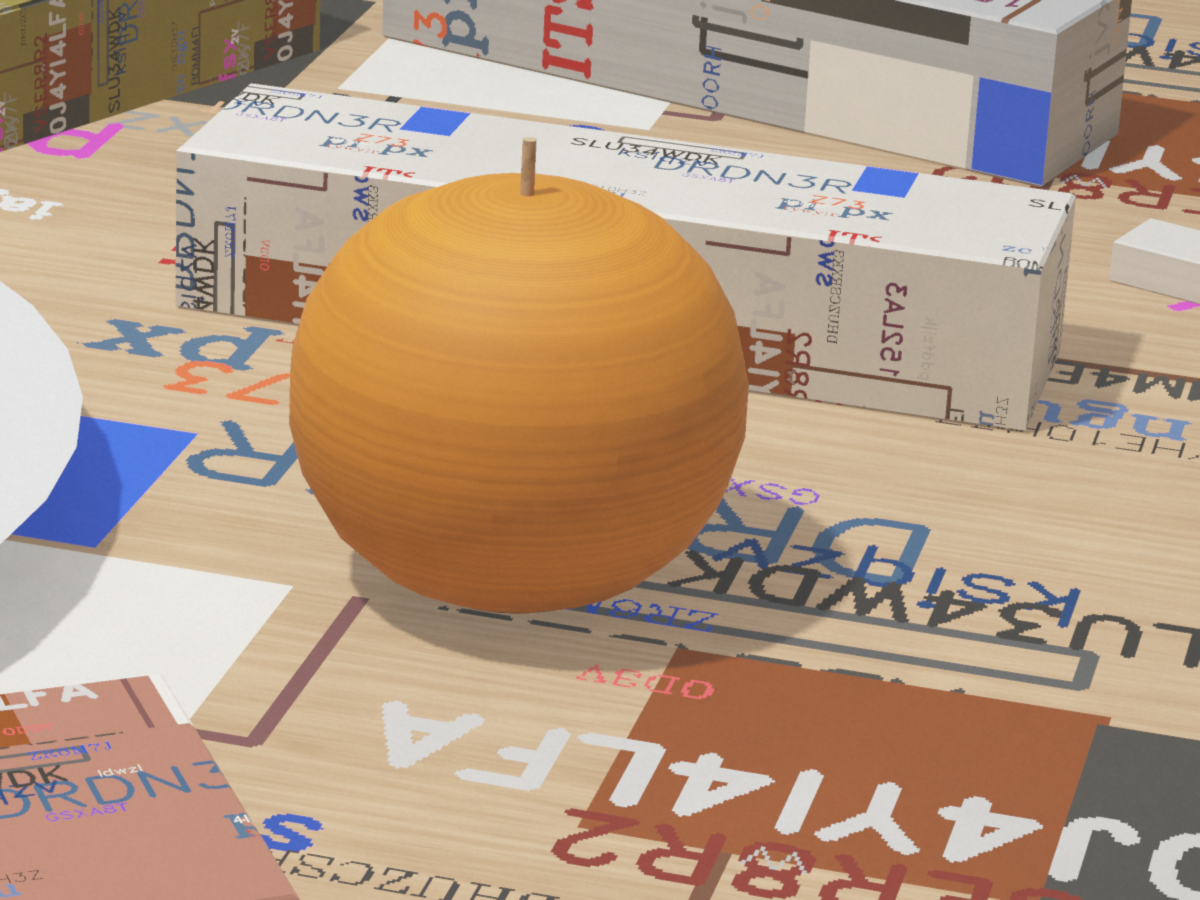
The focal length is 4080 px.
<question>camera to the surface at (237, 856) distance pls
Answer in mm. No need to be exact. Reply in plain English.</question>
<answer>The surface at (237, 856) is at a depth of 591 millimetres.</answer>
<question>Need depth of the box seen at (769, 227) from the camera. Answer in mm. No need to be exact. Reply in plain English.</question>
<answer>The distance from the camera to the box seen at (769, 227) comes out to 820 millimetres.</answer>
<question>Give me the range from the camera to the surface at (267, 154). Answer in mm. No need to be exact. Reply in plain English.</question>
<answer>Relative to the camera, the surface at (267, 154) sits at a depth of 845 millimetres.</answer>
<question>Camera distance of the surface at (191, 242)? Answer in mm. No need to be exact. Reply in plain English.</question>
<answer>The depth of the surface at (191, 242) is 854 millimetres.</answer>
